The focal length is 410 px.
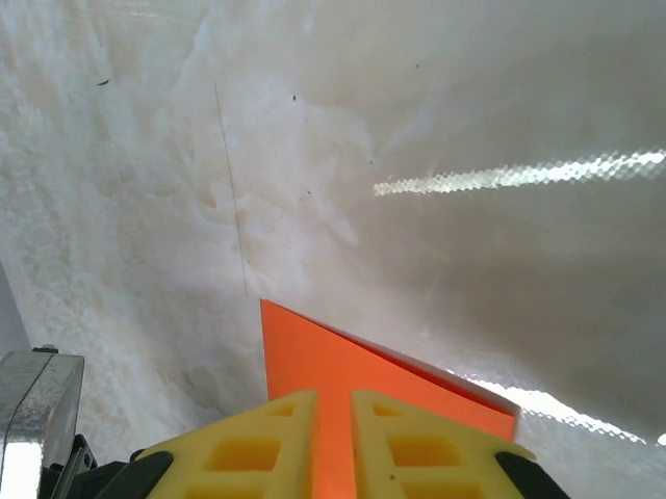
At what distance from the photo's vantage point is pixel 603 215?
0.08 metres

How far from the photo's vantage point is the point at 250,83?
0.13 meters

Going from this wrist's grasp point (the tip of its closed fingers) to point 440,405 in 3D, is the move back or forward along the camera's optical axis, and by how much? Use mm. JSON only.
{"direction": "forward", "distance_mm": 21}

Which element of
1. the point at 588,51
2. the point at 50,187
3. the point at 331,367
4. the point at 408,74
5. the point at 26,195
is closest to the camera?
the point at 588,51

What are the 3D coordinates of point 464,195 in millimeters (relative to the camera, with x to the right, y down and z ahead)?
(30, -13, 93)

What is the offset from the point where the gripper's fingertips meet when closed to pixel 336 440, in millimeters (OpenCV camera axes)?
(1, 33, 57)

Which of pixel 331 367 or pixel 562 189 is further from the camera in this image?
pixel 331 367

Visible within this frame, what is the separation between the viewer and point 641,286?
75 mm

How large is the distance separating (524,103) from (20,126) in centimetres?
36.1

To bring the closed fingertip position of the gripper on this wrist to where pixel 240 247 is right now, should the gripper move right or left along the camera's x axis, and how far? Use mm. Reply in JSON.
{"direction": "left", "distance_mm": 36}

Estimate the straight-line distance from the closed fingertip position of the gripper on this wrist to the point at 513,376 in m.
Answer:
0.04

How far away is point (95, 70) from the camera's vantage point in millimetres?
198

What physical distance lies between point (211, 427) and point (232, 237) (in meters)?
0.10

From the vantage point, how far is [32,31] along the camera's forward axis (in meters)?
0.24

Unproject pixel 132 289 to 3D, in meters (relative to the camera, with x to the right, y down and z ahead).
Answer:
(-0.120, 0.021, 0.243)

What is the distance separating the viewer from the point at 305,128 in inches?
4.70

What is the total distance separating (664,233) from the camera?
0.07m

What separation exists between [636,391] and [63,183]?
0.32 m

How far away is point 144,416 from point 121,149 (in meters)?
0.20

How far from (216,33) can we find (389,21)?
0.221ft

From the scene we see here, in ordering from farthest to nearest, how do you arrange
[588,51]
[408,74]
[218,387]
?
[218,387] → [408,74] → [588,51]

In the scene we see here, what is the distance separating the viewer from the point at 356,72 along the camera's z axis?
0.337ft

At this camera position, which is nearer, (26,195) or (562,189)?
(562,189)

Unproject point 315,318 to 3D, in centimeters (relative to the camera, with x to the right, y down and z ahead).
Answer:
(-0.6, 2.2, 13.9)

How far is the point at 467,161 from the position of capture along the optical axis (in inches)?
3.57

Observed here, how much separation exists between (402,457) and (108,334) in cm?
29.0

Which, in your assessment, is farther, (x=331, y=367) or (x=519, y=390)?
(x=331, y=367)
